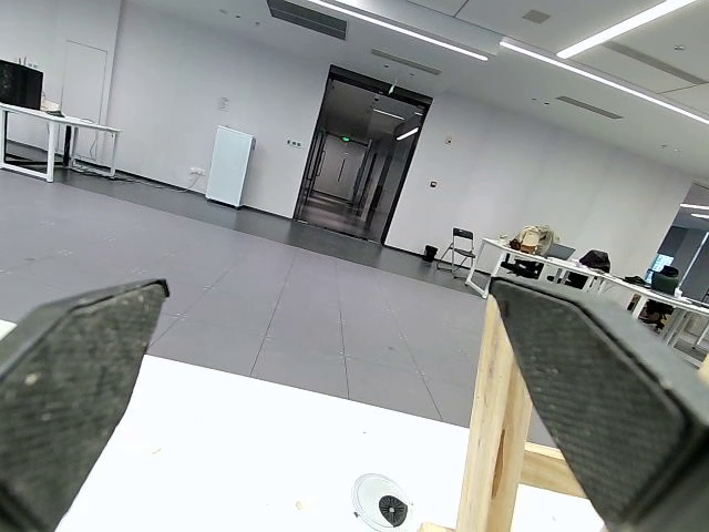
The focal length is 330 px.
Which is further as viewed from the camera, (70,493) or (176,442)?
(176,442)

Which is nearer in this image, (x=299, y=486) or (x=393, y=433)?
(x=299, y=486)

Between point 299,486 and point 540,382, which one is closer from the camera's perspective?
point 540,382

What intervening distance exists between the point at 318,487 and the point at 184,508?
112mm

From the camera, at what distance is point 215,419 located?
34.9cm

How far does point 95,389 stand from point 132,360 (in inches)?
0.52

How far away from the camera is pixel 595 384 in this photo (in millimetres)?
58

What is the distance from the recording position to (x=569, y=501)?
0.38 meters

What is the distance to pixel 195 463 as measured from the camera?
29.7 cm

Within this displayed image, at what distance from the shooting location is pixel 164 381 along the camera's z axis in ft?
1.24

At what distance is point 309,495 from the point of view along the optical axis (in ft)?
0.98

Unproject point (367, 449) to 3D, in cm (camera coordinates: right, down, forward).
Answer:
(2.2, 19.2, 37.0)

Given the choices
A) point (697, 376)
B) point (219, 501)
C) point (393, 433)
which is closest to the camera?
point (697, 376)

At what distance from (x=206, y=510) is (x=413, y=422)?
261 mm

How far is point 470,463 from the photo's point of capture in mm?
237

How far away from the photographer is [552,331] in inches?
2.72

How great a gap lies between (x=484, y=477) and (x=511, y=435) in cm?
3.5

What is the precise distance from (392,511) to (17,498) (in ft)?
1.08

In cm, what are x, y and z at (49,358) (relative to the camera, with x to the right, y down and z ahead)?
(-4.8, 1.3, 5.4)

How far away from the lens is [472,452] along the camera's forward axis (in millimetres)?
234

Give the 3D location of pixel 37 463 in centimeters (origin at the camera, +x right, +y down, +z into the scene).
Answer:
(-4.8, 2.9, 5.1)

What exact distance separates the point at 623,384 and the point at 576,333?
12mm

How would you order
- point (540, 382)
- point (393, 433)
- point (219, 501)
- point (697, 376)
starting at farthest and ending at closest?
point (393, 433), point (219, 501), point (540, 382), point (697, 376)
